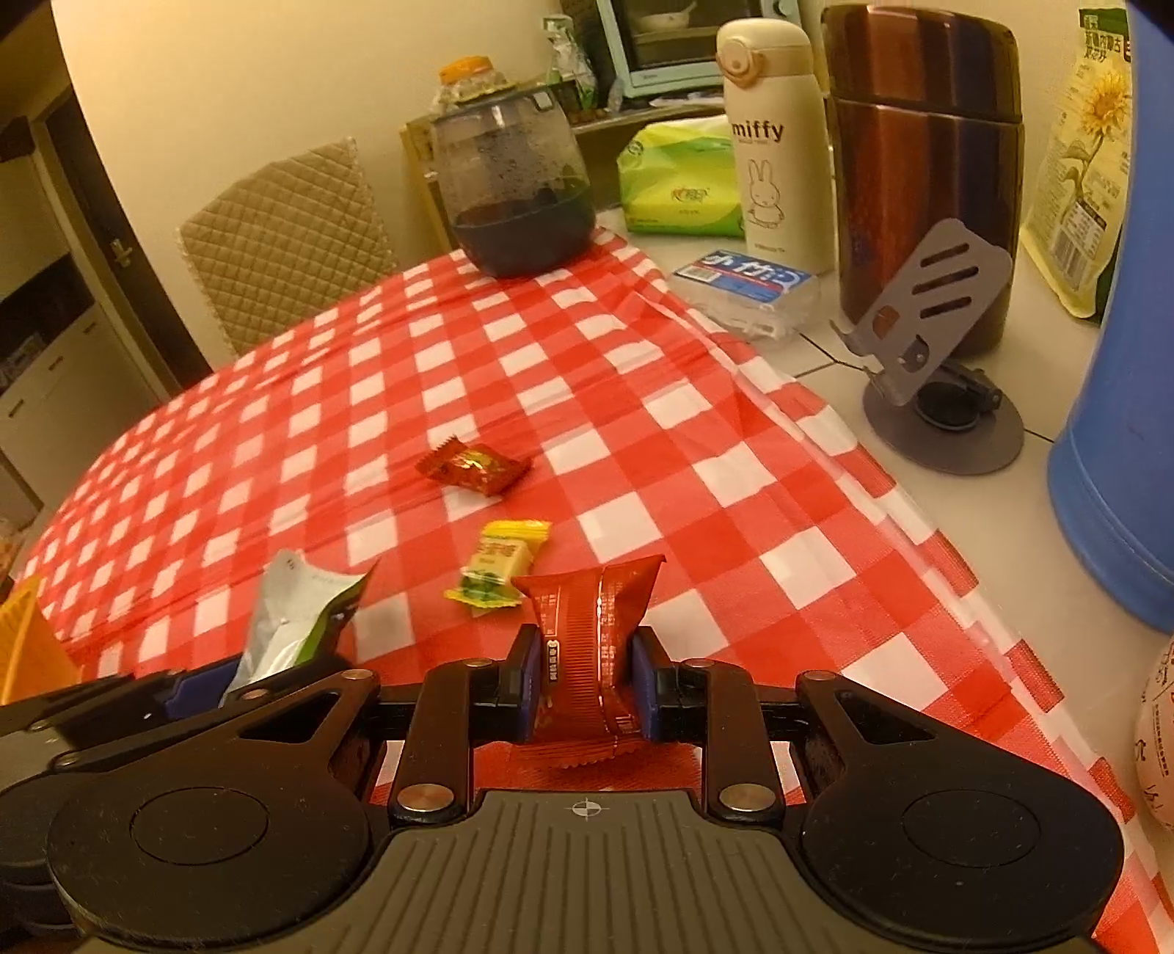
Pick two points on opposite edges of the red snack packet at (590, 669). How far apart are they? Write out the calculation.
Actual size ≈ 4.9 cm
Endpoints: (589, 569), (591, 761)
Size in pixels = √((591 − 589)² + (761 − 569)²) = 192 px
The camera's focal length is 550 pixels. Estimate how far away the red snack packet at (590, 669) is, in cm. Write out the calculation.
Depth = focal length × actual size / size in pixels = 550 × 4.9 / 192 = 14.0 cm
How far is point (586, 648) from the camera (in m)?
0.129
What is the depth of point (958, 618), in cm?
15.9
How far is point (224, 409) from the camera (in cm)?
42.3
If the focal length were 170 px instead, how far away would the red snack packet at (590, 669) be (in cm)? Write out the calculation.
Depth = focal length × actual size / size in pixels = 170 × 4.9 / 192 = 4.3 cm
